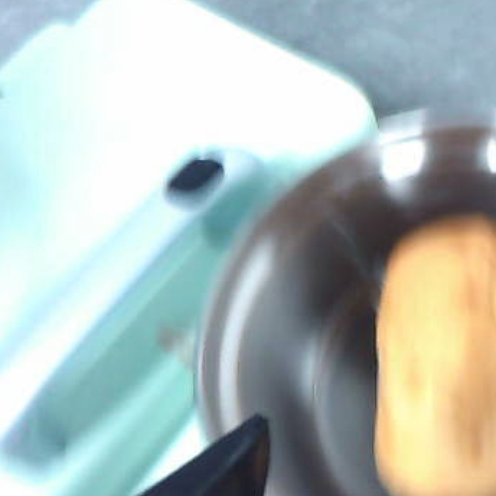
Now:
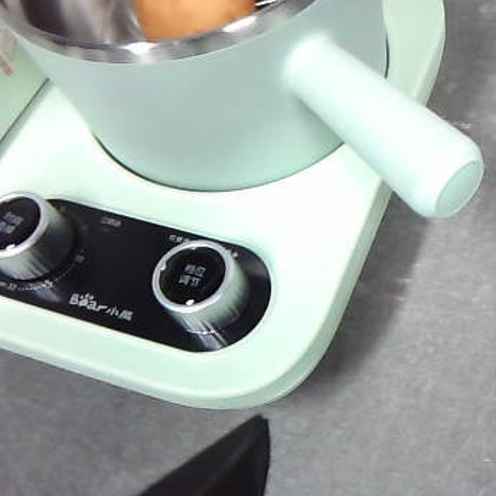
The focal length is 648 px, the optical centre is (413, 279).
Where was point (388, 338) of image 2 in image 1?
out of view
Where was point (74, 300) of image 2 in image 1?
out of view
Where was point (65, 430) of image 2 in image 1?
out of view
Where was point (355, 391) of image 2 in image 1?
out of view
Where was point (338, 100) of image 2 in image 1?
out of view
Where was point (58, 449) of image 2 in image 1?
out of view
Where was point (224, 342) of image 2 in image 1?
out of view
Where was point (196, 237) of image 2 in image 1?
out of view
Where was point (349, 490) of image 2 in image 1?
out of view
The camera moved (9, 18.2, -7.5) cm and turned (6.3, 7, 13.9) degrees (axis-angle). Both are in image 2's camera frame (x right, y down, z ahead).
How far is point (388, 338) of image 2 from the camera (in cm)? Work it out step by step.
Same point in image 1: out of view, so can't triangulate
Estimated depth ~ 32.5 cm
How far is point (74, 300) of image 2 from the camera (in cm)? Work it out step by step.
Same point in image 1: out of view, so can't triangulate
Estimated depth ~ 27.8 cm
